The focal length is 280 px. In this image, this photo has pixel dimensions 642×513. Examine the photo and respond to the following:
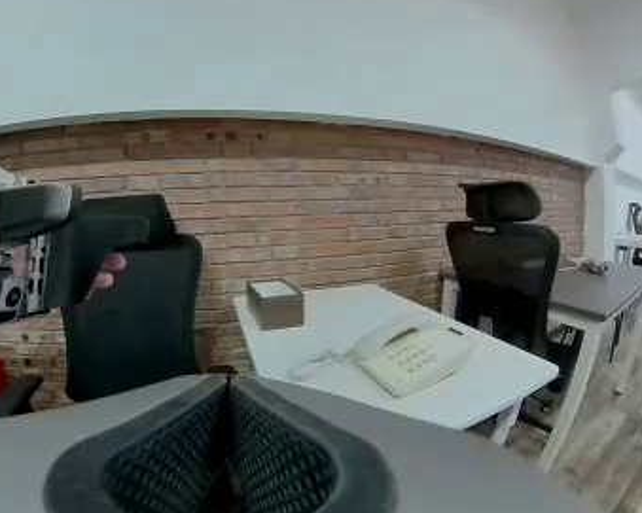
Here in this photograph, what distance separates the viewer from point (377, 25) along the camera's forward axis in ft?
3.608

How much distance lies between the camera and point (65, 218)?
125 millimetres

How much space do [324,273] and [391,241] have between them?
36.5 centimetres

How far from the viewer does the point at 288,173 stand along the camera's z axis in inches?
44.65

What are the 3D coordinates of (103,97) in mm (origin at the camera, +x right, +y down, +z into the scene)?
(-700, -551, 690)

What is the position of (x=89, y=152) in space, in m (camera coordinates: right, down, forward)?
(-0.830, -0.393, 0.784)

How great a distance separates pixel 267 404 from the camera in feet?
0.285

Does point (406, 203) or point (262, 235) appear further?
point (406, 203)

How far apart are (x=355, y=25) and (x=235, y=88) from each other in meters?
0.626

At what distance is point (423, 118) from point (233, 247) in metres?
1.001

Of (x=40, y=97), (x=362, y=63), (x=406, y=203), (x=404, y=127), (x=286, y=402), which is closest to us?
(x=286, y=402)

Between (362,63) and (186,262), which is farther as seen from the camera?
(362,63)

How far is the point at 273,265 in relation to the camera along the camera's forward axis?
1153mm

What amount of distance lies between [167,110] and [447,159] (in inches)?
54.05

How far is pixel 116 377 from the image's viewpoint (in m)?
0.748

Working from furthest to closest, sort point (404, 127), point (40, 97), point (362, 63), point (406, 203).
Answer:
point (406, 203) → point (404, 127) → point (362, 63) → point (40, 97)

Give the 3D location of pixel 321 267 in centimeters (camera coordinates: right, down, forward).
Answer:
(0.1, 4.8, 124.4)

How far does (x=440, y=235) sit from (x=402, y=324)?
99.4cm

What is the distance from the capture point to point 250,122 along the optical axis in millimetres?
1041

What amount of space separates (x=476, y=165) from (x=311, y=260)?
1.139 m

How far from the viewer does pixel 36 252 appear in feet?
0.548

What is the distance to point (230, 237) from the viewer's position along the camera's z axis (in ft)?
3.484

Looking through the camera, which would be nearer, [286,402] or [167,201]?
[286,402]
